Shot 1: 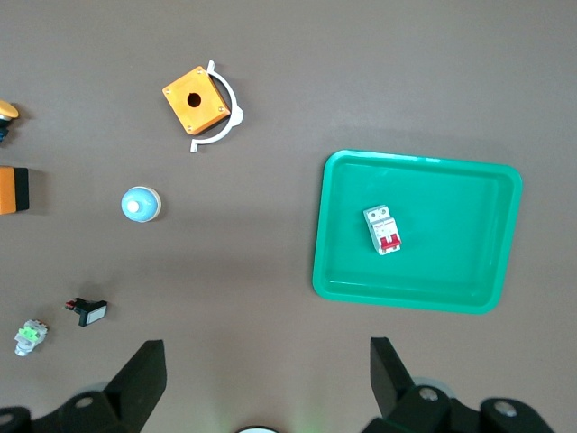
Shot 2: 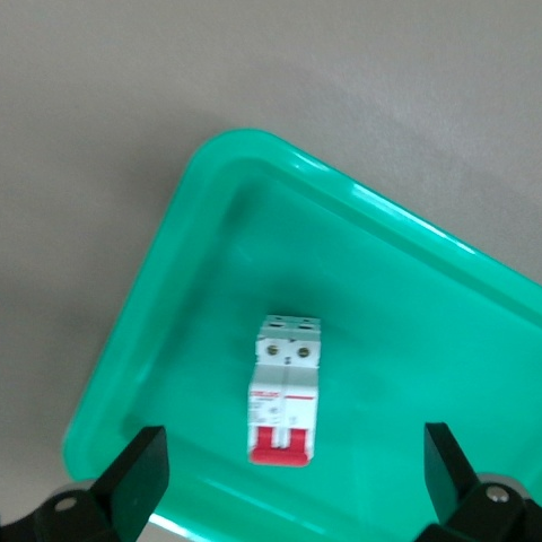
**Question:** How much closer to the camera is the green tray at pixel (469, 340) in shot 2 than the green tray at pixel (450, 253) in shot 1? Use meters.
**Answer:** 0.335 metres.

